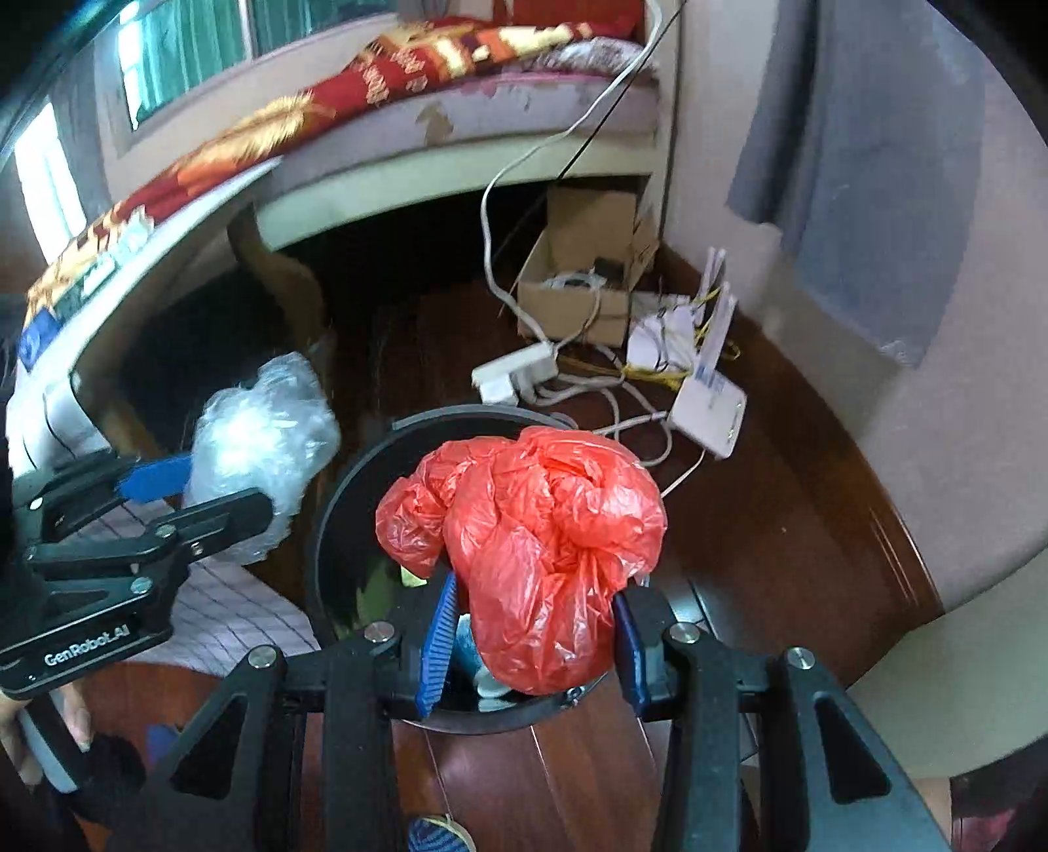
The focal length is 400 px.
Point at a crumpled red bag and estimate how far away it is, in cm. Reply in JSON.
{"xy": [538, 544], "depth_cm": 9.1}
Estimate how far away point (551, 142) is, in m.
0.57
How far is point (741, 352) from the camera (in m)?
0.66
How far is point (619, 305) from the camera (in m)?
0.65
